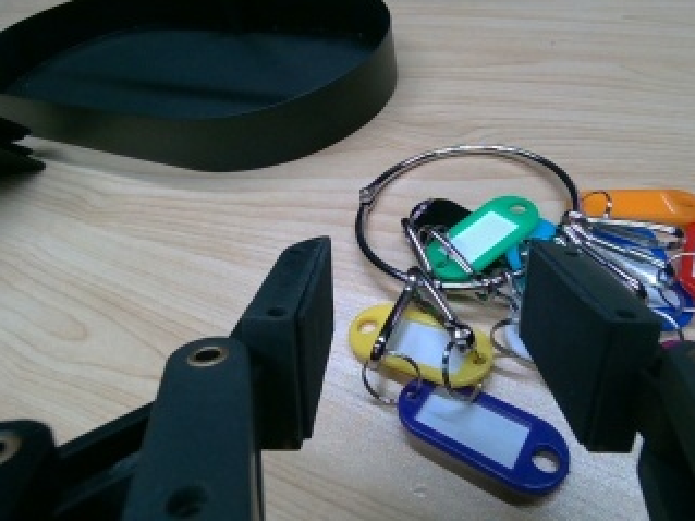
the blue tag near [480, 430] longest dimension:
4.7 cm.
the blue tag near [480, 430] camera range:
12.8 cm.
